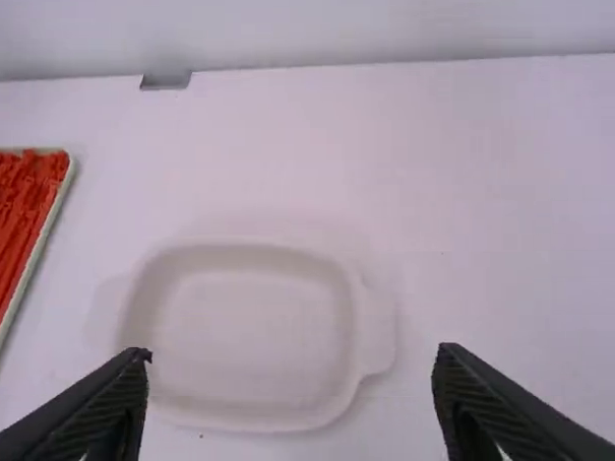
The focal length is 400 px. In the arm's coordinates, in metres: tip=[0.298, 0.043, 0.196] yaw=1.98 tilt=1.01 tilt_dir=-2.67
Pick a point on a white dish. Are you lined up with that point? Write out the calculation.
White dish: at (254, 320)
Going straight down, the gripper lands at: (326, 433)
Gap right in the picture ≈ -0.056 m
Gap up in the picture ≈ 0.084 m
Picture right, in the arm's axes = (cos(yaw), sin(yaw)) = (cos(1.98), sin(1.98)) = (-0.398, 0.917)
Picture up, in the arm's axes = (-sin(yaw), cos(yaw)) = (-0.917, -0.398)
Move = gap right × picture right + gap up × picture up = -0.056 × (-0.398, 0.917) + 0.084 × (-0.917, -0.398) = (-0.055, -0.085) m
Target = tip + move = (0.298, 0.043) + (-0.055, -0.085) = (0.243, -0.042) m
Length of the move = √((-0.055)² + (-0.085)²) = 0.101 m
Lined up (within 0.02 m)? 0.101 ≥ 0.02, so no
